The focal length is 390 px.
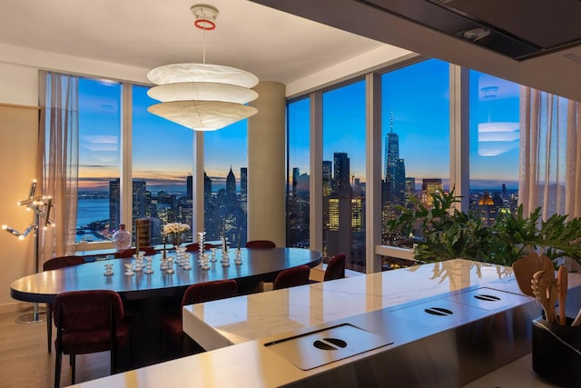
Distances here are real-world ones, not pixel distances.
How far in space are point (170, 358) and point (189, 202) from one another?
335cm

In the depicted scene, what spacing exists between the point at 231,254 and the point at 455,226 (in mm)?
2285

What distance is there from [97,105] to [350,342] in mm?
5509

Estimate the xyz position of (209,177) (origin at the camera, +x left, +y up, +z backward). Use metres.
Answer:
(1.31, 0.26, -6.23)

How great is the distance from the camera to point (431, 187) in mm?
4270

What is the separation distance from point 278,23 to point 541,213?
295 cm

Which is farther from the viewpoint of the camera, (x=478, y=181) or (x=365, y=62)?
(x=365, y=62)

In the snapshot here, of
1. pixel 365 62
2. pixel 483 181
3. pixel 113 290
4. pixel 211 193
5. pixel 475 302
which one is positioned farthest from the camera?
pixel 211 193

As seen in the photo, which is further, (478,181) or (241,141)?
(241,141)

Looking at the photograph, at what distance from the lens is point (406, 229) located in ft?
10.3

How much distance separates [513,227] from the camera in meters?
2.71

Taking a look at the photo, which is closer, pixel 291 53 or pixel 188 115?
pixel 188 115

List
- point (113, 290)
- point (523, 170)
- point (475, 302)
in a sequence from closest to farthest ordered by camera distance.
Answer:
point (475, 302) < point (113, 290) < point (523, 170)

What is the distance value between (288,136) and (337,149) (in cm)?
117

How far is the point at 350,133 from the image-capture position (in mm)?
5453

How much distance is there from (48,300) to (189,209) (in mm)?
3544

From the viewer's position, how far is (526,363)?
4.13 ft

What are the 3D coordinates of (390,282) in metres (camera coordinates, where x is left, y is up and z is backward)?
(-0.45, -0.39, -1.73)

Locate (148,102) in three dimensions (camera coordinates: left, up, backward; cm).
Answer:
(213, 137, -580)

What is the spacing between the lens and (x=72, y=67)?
4.99m

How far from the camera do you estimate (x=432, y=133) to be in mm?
4289

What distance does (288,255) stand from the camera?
13.4 ft

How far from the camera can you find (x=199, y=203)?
19.8 ft
